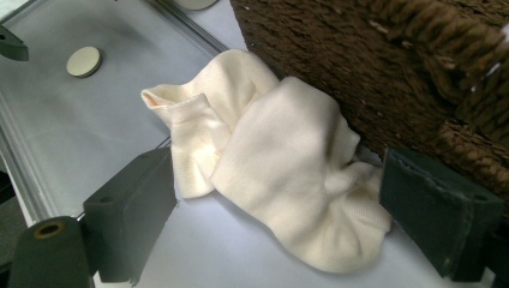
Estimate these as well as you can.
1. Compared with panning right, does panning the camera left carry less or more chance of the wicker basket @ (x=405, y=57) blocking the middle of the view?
less
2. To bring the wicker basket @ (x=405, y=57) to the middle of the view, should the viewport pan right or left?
right
